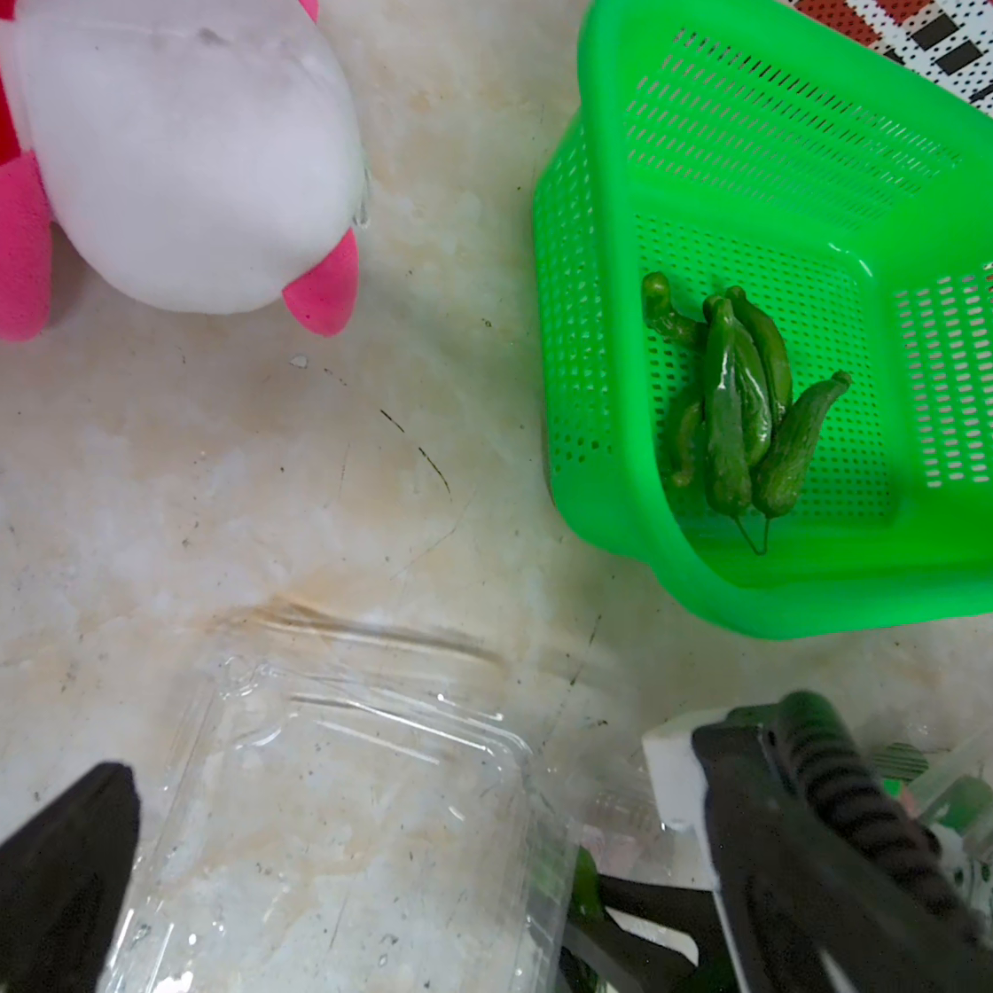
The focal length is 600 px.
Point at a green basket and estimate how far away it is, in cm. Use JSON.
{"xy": [938, 343], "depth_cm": 41.8}
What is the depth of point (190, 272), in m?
0.190
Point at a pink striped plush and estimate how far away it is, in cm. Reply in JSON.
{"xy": [158, 130], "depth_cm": 17.3}
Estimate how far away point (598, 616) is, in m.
0.301
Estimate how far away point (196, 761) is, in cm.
21.8
